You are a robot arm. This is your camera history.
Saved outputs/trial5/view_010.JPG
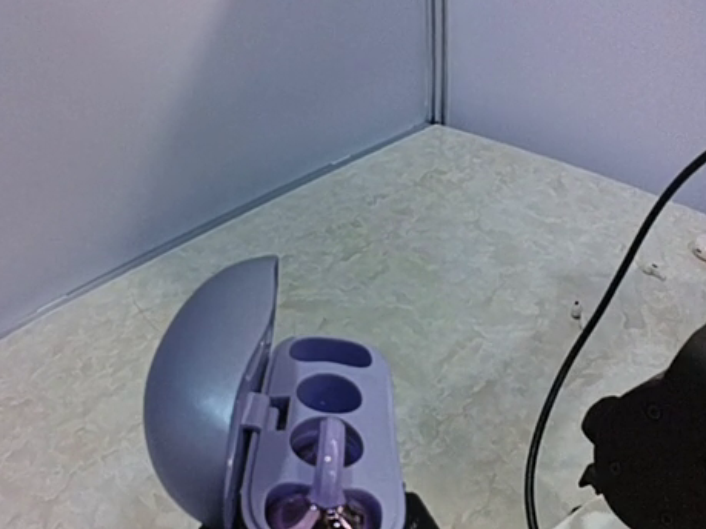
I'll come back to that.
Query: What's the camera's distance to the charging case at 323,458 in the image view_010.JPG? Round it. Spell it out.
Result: Eight centimetres.
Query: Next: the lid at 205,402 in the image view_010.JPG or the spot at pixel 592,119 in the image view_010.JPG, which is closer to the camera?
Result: The lid at 205,402 in the image view_010.JPG.
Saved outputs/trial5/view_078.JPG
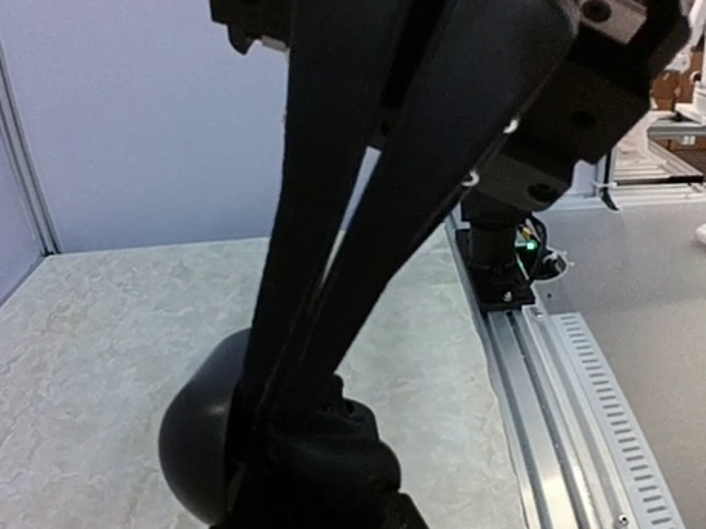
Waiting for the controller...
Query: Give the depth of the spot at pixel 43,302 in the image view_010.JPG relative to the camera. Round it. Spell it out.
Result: Fifty-seven centimetres.
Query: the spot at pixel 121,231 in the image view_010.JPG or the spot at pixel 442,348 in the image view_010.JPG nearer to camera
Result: The spot at pixel 442,348 in the image view_010.JPG.
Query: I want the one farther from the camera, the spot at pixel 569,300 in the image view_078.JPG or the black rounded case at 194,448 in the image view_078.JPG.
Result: The spot at pixel 569,300 in the image view_078.JPG.
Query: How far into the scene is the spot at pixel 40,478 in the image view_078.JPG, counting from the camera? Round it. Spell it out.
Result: Forty-one centimetres.
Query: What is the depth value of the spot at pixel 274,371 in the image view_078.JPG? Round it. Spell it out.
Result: Seven centimetres.
